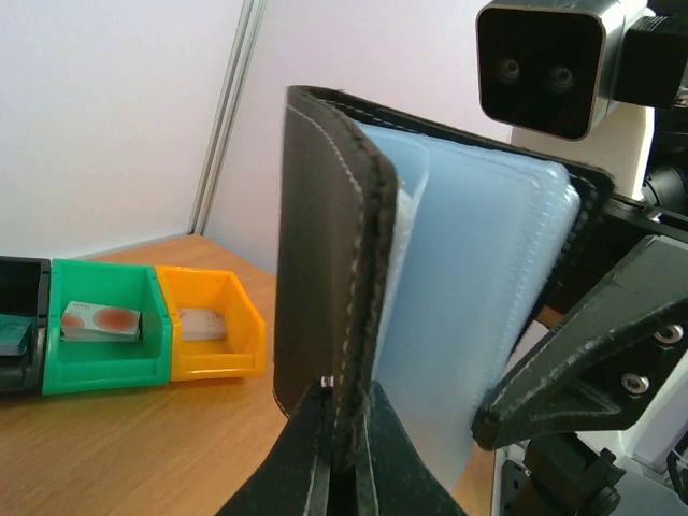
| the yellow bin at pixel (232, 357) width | 12 centimetres |
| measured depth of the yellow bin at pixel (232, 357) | 53 centimetres |
